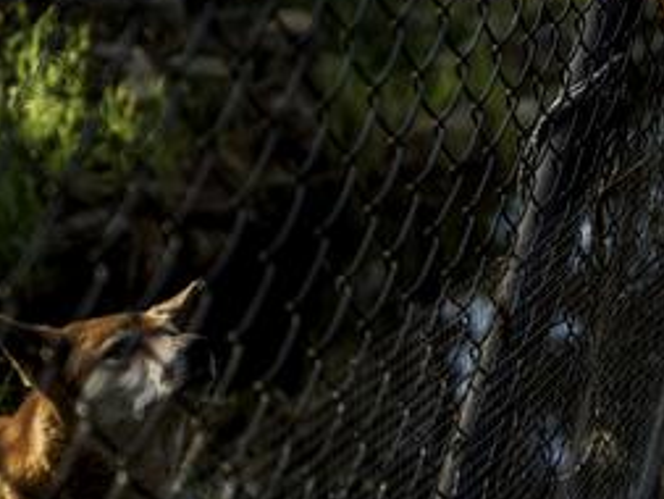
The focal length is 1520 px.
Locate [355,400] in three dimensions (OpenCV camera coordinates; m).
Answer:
(0.03, 0.21, 2.13)

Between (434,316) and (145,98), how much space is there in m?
6.07

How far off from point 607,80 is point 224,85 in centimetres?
688

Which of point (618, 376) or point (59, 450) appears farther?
point (59, 450)

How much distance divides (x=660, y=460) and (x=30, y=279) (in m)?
4.32

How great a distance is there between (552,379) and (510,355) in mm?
298

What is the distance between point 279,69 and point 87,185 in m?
2.64

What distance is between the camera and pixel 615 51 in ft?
7.80

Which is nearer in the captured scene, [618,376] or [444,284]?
[444,284]

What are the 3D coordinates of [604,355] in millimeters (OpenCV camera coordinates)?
(449, 176, 2486)

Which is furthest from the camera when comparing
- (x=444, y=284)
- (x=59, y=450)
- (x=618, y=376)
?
(x=59, y=450)

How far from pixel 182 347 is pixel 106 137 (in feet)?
14.2

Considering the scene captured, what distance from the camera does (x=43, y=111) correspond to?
7.36 metres

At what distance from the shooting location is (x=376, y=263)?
8.21 metres

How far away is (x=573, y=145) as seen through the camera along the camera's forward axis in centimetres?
218

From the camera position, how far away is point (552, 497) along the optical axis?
97.3 inches

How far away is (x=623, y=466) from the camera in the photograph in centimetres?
271

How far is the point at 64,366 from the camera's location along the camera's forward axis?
10.9 feet

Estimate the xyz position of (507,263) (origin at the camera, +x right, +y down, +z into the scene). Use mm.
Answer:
(250, 21, 2156)

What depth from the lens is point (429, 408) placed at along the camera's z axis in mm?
2226

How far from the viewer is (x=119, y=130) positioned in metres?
7.52

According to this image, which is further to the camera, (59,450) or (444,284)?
(59,450)

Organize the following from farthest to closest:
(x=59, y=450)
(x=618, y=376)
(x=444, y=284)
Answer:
(x=59, y=450), (x=618, y=376), (x=444, y=284)
